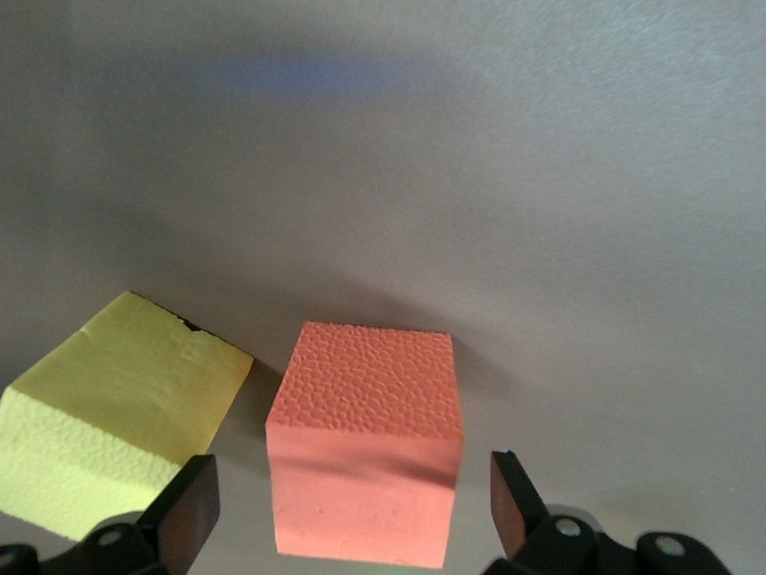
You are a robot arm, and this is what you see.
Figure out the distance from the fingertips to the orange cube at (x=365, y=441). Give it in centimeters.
3.4 cm.
